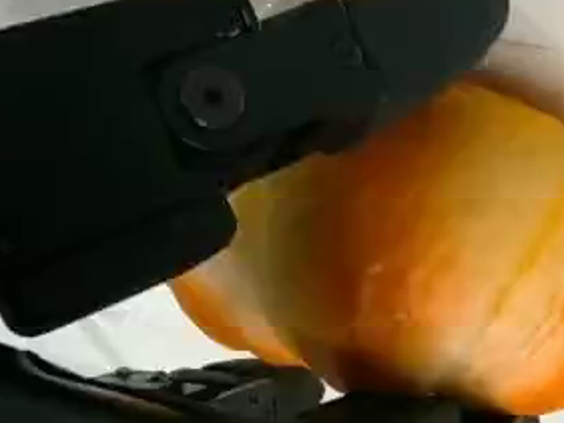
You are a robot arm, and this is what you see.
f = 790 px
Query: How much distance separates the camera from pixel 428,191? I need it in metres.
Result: Approximately 0.109 m.
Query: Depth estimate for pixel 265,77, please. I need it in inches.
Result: Approximately 3.3 in.
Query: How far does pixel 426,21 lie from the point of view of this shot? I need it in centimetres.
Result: Approximately 9.7 cm.
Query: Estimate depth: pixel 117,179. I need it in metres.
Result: Approximately 0.078 m.
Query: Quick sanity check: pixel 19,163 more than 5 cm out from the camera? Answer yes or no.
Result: Yes.
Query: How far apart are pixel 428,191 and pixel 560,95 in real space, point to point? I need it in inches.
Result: Approximately 1.6 in.
